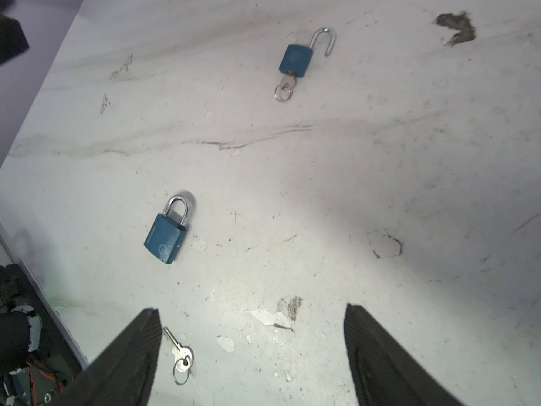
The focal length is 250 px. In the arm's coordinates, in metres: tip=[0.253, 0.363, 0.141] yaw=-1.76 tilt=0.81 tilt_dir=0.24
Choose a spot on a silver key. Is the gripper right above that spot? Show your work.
Silver key: at (183, 351)
Where the gripper would land: (307, 279)
Error right in the picture ~ -0.120 m
Error up in the picture ~ -0.065 m
Picture right, in the arm's axes = (cos(yaw), sin(yaw)) = (cos(-1.76), sin(-1.76)) = (-0.188, -0.982)
Picture up, in the arm's axes = (-sin(yaw), cos(yaw)) = (0.982, -0.188)
Move = error right * picture right + error up * picture up = -0.120 * (-0.188, -0.982) + (-0.065) * (0.982, -0.188) = (-0.041, 0.130) m
New position = tip + move = (0.253, 0.363) + (-0.041, 0.130) = (0.212, 0.493) m
Length of the move = sqrt((-0.041)**2 + 0.130**2) = 0.136 m
Lined up (within 0.02 m)? 0.136 >= 0.02, so no
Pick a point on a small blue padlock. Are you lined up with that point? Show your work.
Small blue padlock: at (166, 235)
Where the gripper would land: (307, 279)
Error right in the picture ~ -0.135 m
Error up in the picture ~ 0.034 m
Picture right, in the arm's axes = (cos(yaw), sin(yaw)) = (cos(-1.76), sin(-1.76)) = (-0.188, -0.982)
Picture up, in the arm's axes = (-sin(yaw), cos(yaw)) = (0.982, -0.188)
Move = error right * picture right + error up * picture up = -0.135 * (-0.188, -0.982) + 0.034 * (0.982, -0.188) = (0.059, 0.126) m
New position = tip + move = (0.253, 0.363) + (0.059, 0.126) = (0.312, 0.489) m
Length of the move = sqrt(0.059**2 + 0.126**2) = 0.139 m
Lined up (within 0.02 m)? 0.139 >= 0.02, so no
